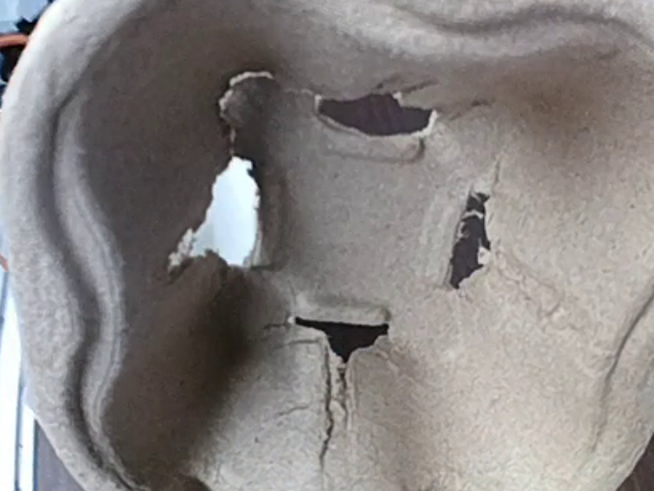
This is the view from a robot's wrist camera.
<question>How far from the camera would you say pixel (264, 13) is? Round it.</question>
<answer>6 centimetres.</answer>
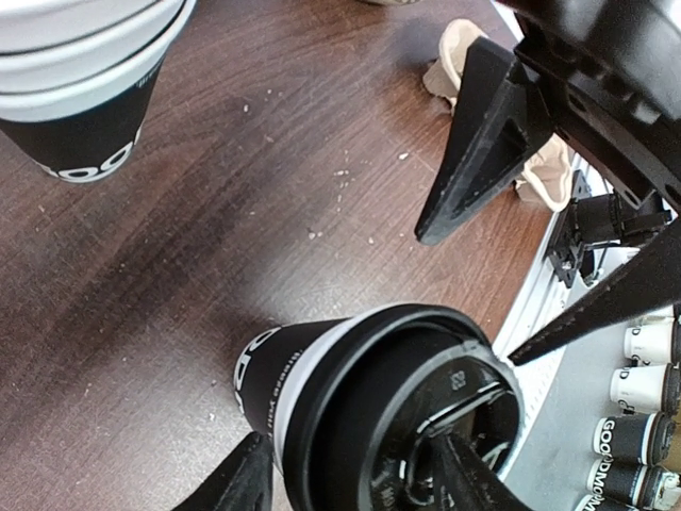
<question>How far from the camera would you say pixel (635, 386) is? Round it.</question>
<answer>45 centimetres.</answer>
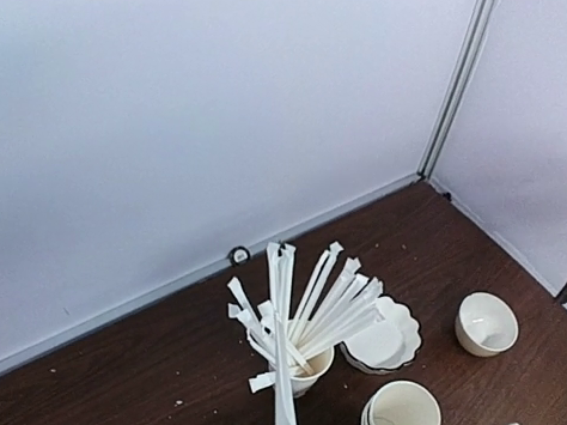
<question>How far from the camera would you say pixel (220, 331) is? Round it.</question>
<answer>62 centimetres.</answer>
